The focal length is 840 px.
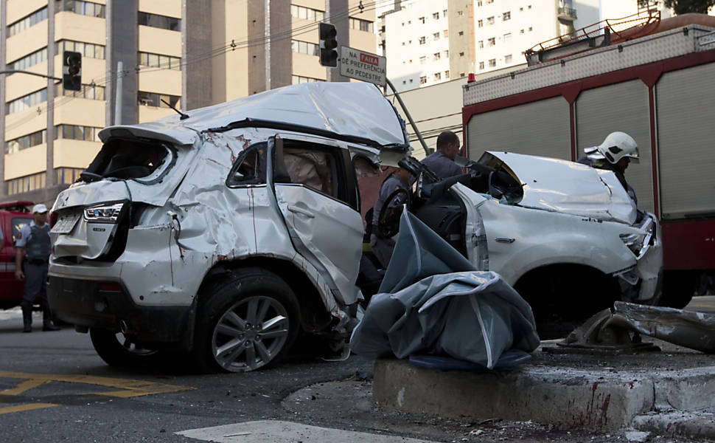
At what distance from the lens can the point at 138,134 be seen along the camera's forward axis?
19.6 ft

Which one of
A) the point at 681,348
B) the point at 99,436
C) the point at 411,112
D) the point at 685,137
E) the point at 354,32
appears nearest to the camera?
the point at 99,436

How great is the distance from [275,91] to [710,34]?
4.64m

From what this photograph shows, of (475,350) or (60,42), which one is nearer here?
(475,350)

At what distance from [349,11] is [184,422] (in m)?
60.7

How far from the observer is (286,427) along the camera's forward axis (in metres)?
3.97

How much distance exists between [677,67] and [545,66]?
1802mm

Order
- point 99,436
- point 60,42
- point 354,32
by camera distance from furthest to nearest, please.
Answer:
point 354,32 → point 60,42 → point 99,436

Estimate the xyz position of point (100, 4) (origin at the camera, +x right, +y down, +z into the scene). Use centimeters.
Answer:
(-1571, -1323, 5141)

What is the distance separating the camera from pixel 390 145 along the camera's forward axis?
7.07 meters

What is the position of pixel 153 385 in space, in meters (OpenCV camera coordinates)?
(-1.34, 1.07, 5.51)

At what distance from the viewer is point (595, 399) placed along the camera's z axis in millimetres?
3830

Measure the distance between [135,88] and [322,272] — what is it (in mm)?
48413

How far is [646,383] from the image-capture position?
150 inches

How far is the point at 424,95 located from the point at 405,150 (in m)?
26.5

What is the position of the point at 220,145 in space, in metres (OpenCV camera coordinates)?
(-0.99, -0.55, 6.10)

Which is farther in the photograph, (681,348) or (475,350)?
(681,348)

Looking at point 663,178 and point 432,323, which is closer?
point 432,323

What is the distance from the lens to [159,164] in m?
5.96

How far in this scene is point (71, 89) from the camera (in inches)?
804

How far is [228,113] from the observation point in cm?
643

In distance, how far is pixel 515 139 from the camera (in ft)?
34.0

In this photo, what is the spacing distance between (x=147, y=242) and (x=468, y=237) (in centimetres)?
232
